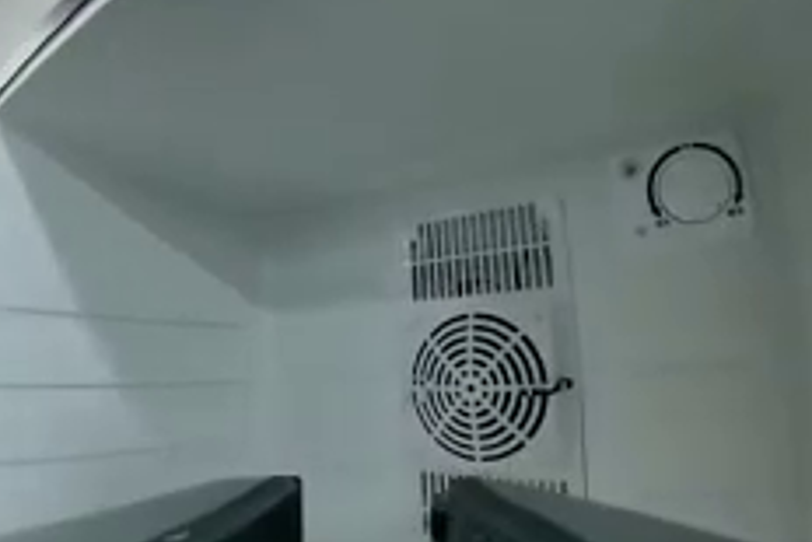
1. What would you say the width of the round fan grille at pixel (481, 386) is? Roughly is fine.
I'd say 8 centimeters.
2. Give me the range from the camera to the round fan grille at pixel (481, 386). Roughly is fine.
Roughly 28 centimeters from the viewpoint.
